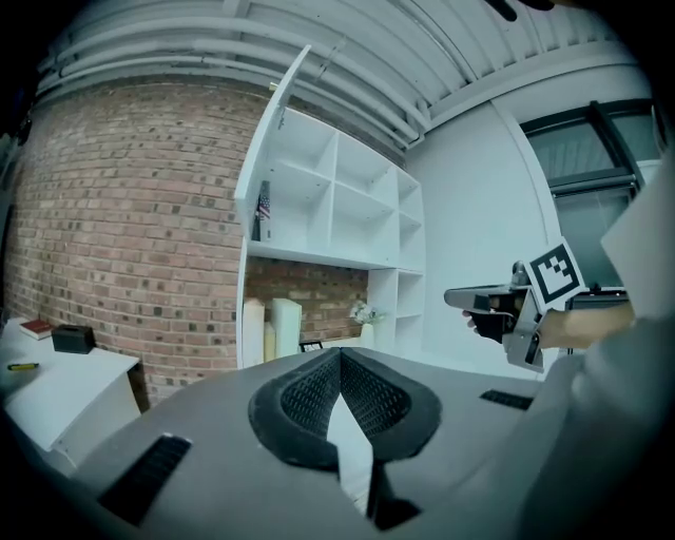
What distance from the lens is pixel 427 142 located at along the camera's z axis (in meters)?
1.252

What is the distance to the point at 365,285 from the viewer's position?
1.082 m

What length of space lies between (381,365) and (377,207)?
84.9 centimetres

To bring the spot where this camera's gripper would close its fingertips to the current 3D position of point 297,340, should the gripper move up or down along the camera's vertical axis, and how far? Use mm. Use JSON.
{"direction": "down", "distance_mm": 182}

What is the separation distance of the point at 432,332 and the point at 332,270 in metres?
0.971

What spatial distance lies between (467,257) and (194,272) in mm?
1645

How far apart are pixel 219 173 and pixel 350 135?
105.8 cm

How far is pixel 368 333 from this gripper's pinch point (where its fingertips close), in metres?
0.752

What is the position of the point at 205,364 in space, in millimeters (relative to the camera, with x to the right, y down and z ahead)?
(-633, 453, 556)

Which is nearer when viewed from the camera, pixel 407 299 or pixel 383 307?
pixel 383 307

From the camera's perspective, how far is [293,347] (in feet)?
1.580

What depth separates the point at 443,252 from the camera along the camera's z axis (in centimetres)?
114.3

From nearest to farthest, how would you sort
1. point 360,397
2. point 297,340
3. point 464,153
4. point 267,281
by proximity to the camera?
point 360,397
point 297,340
point 267,281
point 464,153

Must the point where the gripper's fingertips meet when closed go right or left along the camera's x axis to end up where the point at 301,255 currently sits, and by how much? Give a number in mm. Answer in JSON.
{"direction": "left", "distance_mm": 159}

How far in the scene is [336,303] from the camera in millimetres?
956

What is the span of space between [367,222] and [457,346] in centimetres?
112.8

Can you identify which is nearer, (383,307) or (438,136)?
(383,307)

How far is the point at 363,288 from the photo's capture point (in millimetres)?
1071

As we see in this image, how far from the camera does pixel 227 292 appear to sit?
2.123 feet

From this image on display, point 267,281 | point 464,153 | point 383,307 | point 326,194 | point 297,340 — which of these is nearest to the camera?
point 297,340

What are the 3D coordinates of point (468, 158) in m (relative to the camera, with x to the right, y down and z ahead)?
(1.069, -0.911, 0.937)

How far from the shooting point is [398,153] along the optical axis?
1451mm

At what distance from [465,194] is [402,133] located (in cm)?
82.7

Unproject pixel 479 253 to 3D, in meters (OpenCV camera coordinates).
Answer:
(0.995, -0.109, 0.914)

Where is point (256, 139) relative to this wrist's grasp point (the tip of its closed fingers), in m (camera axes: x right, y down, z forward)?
(-0.137, -0.258, 0.084)

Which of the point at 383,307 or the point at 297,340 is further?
the point at 383,307

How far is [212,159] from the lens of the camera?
601mm
